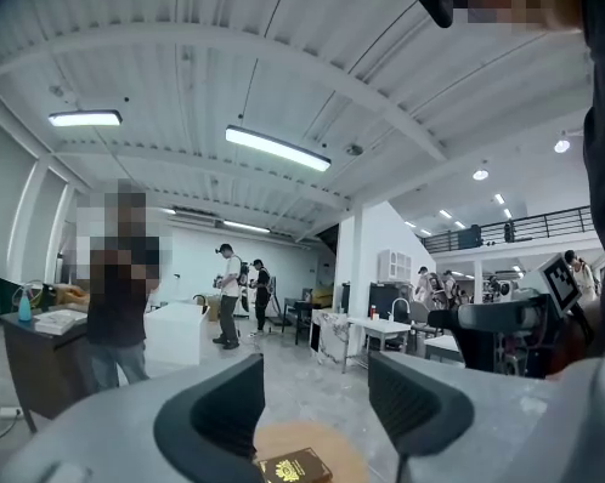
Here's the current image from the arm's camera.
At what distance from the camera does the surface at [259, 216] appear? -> 4.70 m
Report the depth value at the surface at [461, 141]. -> 1.49 m
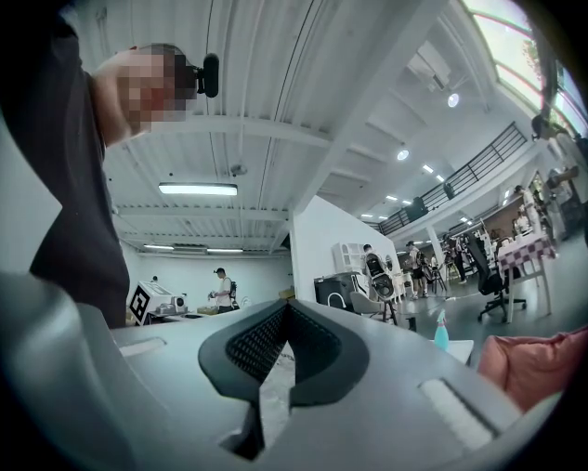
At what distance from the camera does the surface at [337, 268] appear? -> 3.50 m
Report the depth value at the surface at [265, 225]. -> 3.75 m
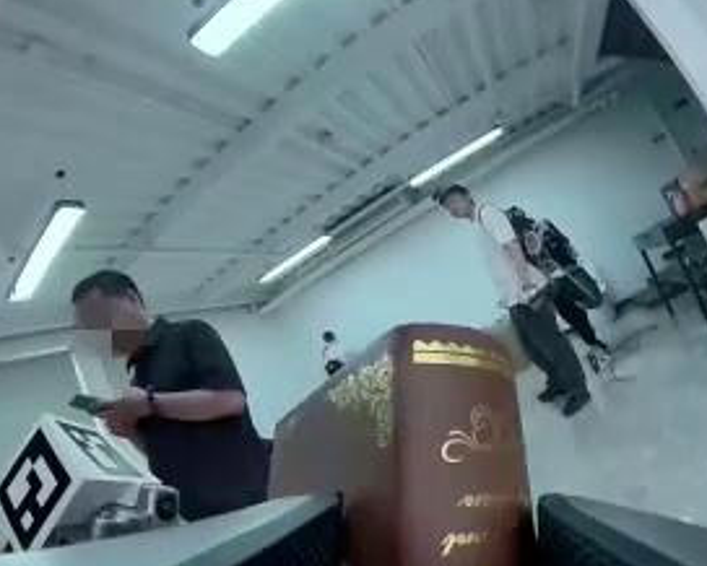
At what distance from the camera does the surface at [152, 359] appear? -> 1.11 m
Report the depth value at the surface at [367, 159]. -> 4.24 m
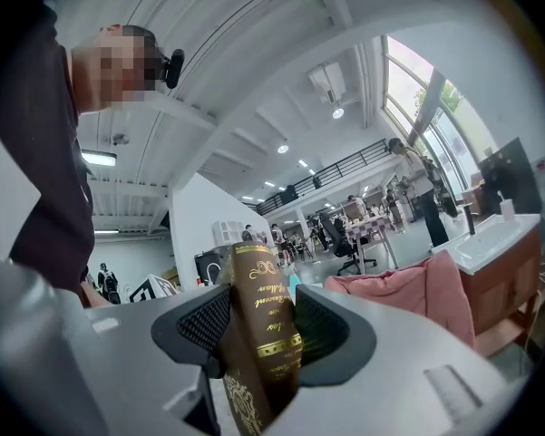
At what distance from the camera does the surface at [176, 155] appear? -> 1.69 m
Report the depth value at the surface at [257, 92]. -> 1.14 m
